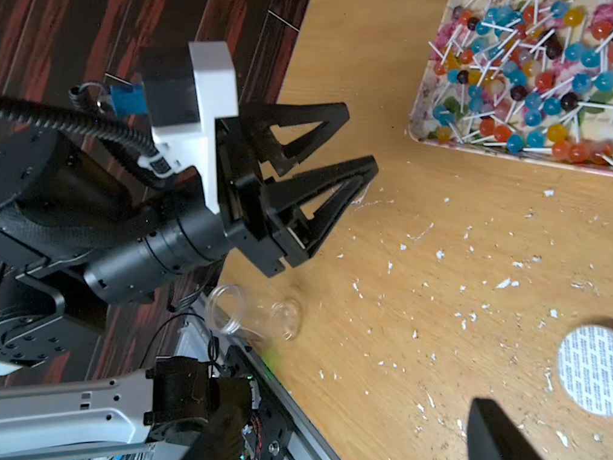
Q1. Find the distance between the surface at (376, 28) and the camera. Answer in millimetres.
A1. The depth is 552 millimetres.

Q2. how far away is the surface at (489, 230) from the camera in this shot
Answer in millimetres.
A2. The surface at (489, 230) sits about 359 millimetres away.

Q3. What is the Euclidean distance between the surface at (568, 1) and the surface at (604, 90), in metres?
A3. About 0.094 metres apart.

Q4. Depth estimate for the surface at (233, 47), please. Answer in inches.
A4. Its depth is about 30.5 inches.

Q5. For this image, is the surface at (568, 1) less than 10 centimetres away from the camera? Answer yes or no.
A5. No

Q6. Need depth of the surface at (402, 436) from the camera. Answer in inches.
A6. It's about 15.7 inches away.

